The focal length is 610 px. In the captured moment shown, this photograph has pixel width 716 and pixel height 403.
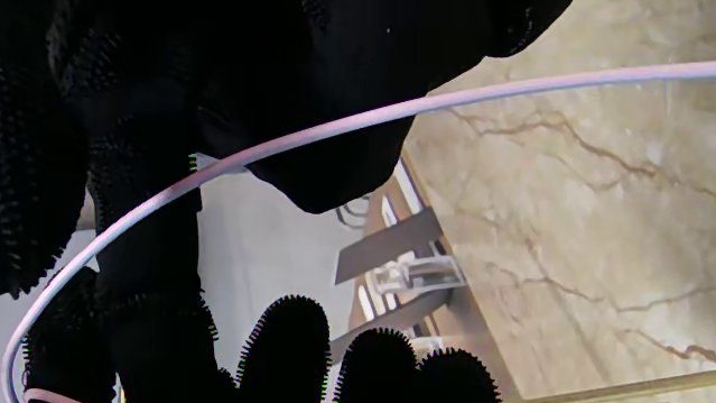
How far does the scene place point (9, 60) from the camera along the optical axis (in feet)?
0.268

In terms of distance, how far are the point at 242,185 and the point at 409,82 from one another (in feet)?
2.457

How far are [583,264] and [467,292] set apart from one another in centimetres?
23.9

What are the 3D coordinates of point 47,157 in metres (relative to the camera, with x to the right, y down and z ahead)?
(-0.044, -0.007, 0.082)

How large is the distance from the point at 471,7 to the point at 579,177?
32.3cm

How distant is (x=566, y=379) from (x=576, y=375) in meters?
0.018

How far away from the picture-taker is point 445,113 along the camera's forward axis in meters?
0.630

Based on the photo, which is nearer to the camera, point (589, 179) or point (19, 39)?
point (19, 39)

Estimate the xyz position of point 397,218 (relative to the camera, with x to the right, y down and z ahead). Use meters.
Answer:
(0.043, 0.023, 0.792)

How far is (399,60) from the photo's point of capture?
0.099m

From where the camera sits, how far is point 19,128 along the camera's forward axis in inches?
3.17

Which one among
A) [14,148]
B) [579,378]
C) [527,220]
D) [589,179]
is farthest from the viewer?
[527,220]

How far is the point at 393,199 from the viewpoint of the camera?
0.817 metres

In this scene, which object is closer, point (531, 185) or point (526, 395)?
point (531, 185)

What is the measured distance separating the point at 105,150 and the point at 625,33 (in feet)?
0.975

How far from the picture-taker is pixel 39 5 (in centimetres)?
8.8

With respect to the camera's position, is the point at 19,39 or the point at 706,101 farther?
the point at 706,101

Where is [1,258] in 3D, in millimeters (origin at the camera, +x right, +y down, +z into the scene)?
(-49, 7, 77)

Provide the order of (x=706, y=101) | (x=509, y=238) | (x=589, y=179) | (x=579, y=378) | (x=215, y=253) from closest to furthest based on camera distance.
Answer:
(x=706, y=101) → (x=589, y=179) → (x=579, y=378) → (x=509, y=238) → (x=215, y=253)

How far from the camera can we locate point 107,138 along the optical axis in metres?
0.117

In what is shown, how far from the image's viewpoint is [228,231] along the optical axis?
764mm

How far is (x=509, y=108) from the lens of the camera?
48.9cm
